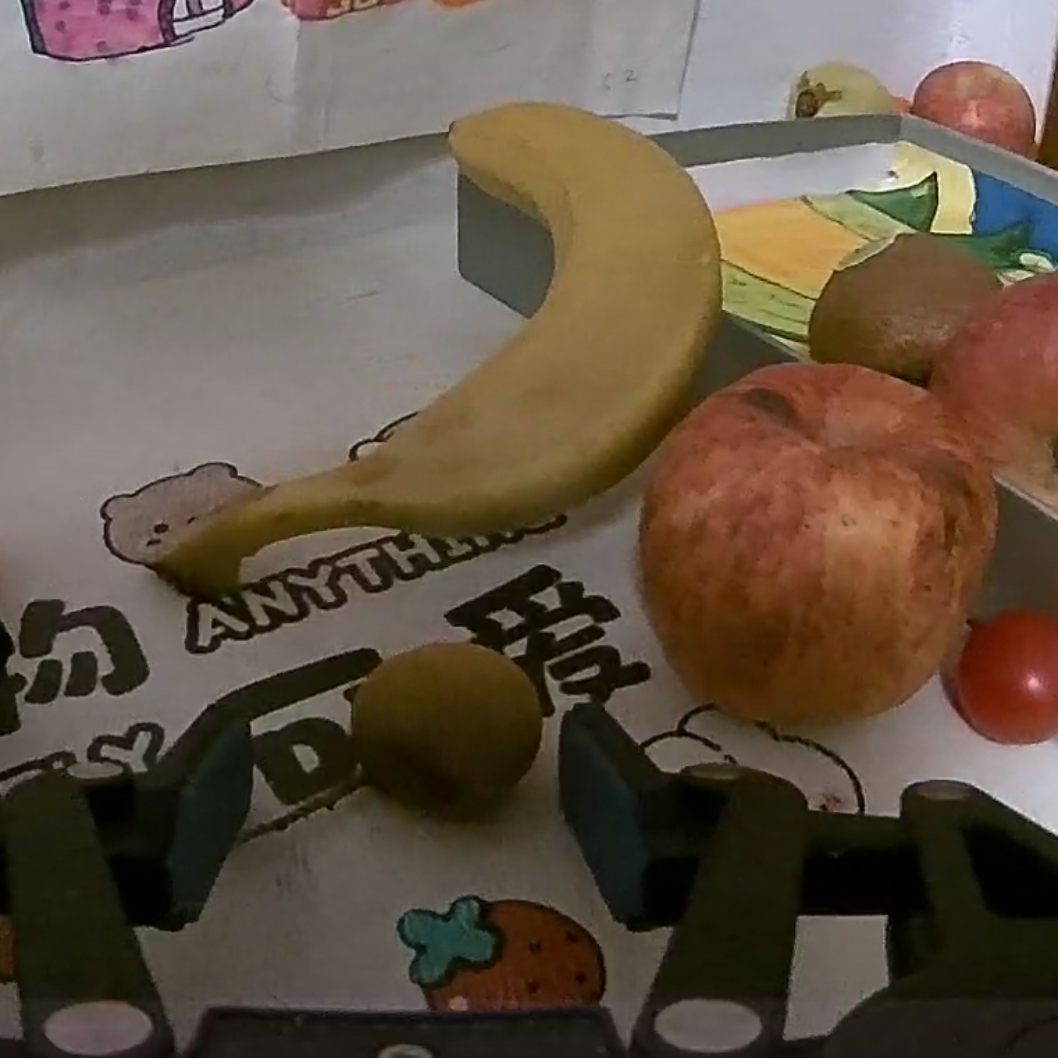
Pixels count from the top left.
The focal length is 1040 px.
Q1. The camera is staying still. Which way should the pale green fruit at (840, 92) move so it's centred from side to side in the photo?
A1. Left

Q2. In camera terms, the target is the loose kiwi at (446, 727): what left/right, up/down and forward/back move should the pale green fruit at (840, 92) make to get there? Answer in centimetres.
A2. Left 19.4 centimetres, then down 21.6 centimetres, then back 27.2 centimetres

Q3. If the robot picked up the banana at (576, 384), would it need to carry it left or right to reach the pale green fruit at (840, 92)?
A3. Right

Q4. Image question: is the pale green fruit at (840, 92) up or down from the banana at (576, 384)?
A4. Up

